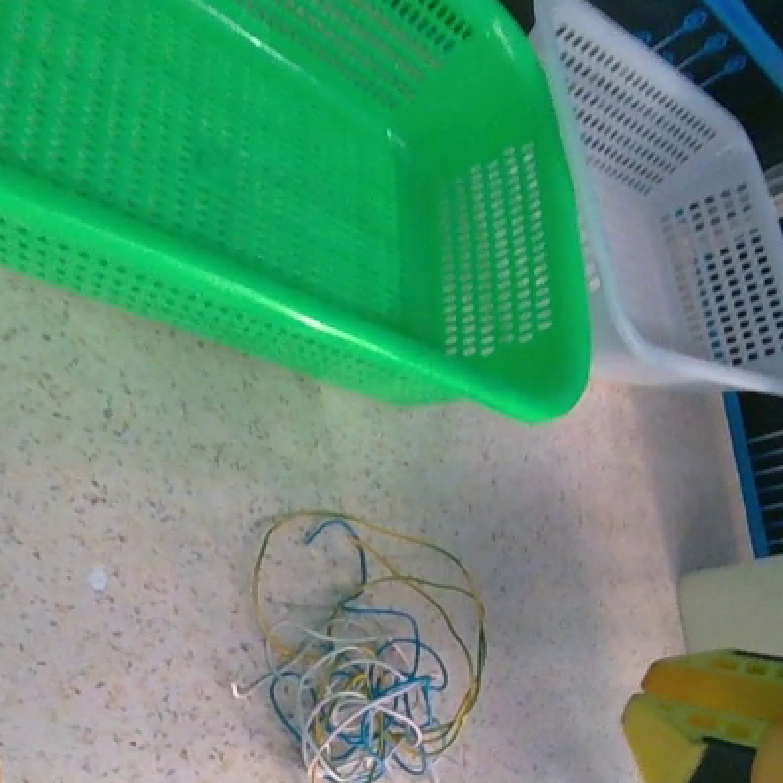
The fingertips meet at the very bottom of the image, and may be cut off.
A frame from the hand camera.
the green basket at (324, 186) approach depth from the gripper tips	0.406 m
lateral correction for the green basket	left 0.030 m
